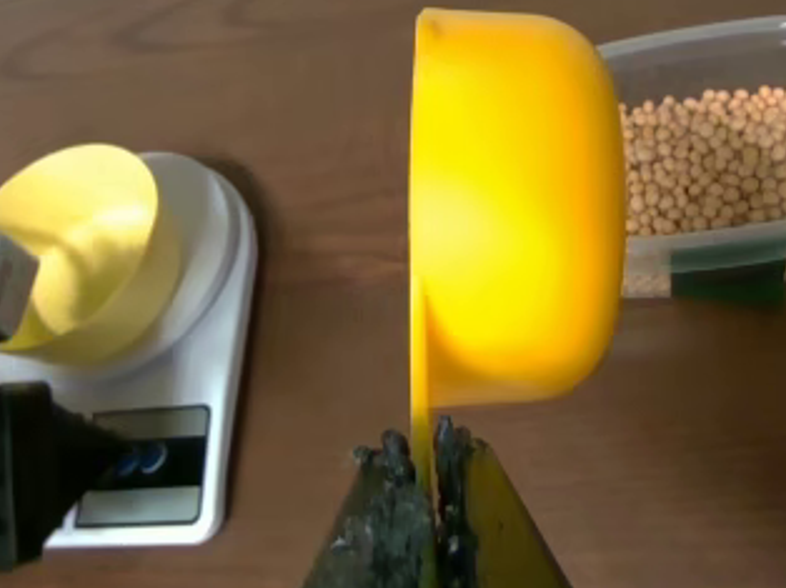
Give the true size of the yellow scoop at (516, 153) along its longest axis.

0.053 m

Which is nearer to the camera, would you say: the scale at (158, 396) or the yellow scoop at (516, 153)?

The yellow scoop

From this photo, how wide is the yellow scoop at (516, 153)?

0.026 m

